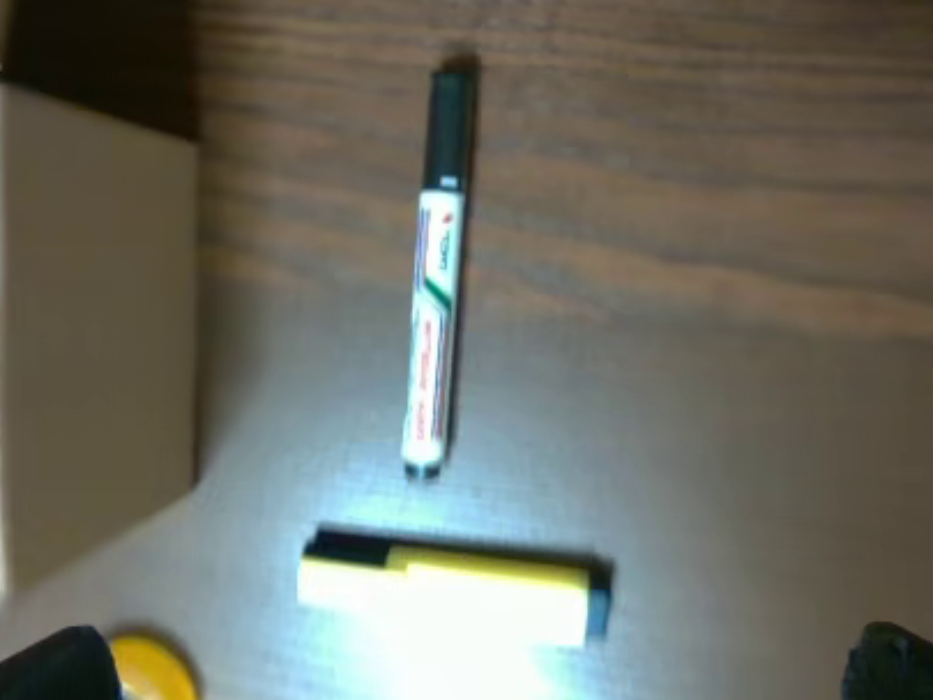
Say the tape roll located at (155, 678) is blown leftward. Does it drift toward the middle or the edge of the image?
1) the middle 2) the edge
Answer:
2
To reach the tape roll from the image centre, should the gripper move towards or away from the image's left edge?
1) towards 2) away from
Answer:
1
